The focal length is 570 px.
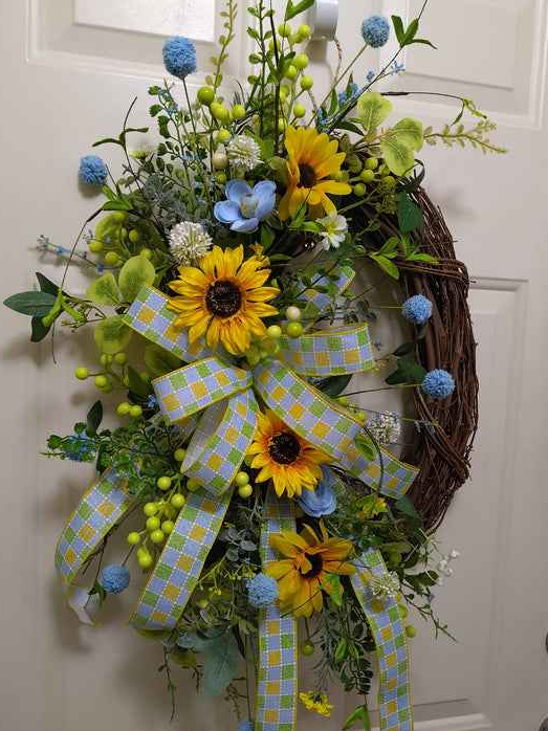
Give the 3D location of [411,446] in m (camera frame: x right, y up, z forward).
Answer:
(0.22, -0.13, 0.91)

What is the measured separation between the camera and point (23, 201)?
79 centimetres

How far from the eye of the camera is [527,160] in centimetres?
97

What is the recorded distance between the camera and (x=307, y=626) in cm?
82

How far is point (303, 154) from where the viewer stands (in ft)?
2.22

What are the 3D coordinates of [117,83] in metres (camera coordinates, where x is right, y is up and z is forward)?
(-0.22, 0.40, 0.80)

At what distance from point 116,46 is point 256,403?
54cm

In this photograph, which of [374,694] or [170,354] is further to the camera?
[374,694]

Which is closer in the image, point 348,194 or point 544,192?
point 348,194

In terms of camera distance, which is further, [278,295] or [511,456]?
[511,456]

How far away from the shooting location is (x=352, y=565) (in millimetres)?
752

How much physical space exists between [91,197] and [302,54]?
35 centimetres

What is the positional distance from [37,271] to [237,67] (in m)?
0.41

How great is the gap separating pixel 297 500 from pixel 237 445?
0.15 m

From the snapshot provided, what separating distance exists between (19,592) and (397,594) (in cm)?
54

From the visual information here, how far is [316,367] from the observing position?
747 millimetres

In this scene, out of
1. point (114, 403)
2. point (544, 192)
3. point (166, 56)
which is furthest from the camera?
point (544, 192)

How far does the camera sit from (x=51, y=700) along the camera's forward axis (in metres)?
0.84

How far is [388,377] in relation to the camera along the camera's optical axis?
0.85 metres

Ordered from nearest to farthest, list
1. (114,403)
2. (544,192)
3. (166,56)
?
1. (166,56)
2. (114,403)
3. (544,192)

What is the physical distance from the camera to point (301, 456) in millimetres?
725

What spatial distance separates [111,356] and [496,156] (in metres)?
0.70

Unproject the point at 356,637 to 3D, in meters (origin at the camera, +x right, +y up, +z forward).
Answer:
(0.12, -0.38, 0.81)
